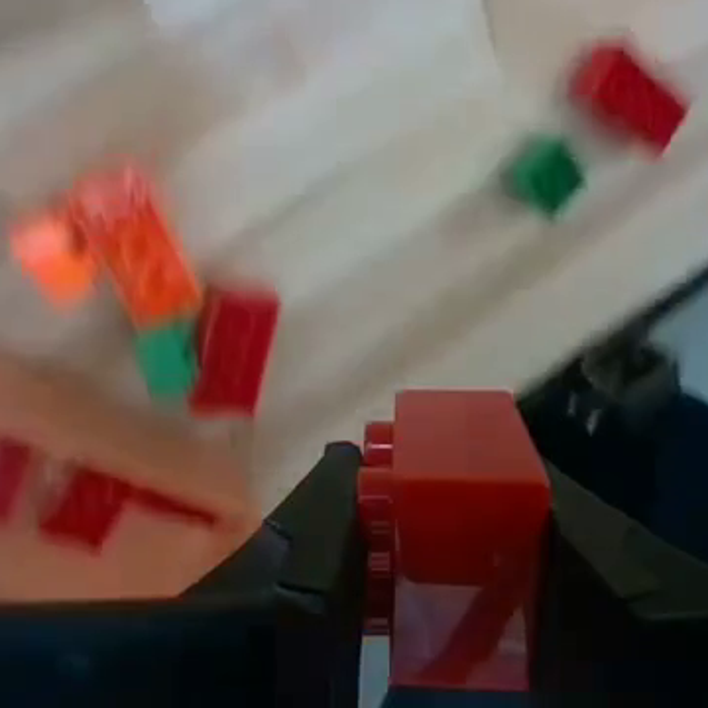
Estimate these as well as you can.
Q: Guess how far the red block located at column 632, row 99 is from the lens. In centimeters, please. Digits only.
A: 33.1
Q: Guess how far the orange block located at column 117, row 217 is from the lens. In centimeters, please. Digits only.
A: 25.9
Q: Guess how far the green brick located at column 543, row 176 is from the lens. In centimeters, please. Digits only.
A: 33.1
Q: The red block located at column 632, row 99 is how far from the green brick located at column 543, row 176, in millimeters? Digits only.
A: 62
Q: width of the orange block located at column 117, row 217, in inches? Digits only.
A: 1.1
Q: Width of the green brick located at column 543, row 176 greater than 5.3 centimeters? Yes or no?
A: no
